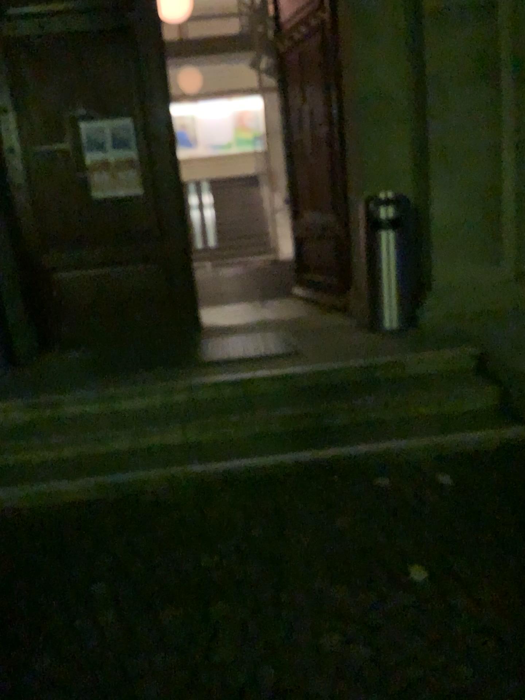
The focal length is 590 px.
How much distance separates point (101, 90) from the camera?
491 centimetres

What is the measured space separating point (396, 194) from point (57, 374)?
9.83ft

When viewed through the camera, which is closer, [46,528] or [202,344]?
[46,528]

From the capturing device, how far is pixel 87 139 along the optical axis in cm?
497

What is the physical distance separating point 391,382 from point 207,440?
1.28m

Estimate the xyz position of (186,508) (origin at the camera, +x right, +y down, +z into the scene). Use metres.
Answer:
(-0.39, 0.87, 3.11)

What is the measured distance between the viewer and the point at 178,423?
3.69m

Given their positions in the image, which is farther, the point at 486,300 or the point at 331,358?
the point at 486,300

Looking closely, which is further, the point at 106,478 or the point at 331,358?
the point at 331,358

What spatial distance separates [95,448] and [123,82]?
10.1ft

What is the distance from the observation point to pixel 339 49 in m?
4.66

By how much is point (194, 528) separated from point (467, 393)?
6.29 ft

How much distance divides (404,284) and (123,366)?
226 cm

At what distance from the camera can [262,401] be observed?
3881mm

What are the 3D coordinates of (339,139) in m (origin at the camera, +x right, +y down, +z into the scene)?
(0.65, -1.69, 4.94)

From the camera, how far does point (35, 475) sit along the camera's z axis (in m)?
3.44

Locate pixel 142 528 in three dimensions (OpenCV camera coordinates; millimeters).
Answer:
(-596, 928, 2971)

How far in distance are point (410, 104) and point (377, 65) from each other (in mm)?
389

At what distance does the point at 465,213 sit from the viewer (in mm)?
4582

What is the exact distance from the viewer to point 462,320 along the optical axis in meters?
4.56

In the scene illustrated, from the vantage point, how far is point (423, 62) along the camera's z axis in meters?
4.48

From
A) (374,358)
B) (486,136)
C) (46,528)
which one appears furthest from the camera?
(486,136)

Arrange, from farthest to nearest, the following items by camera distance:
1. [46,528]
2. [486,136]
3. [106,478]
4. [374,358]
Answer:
[486,136] > [374,358] > [106,478] > [46,528]
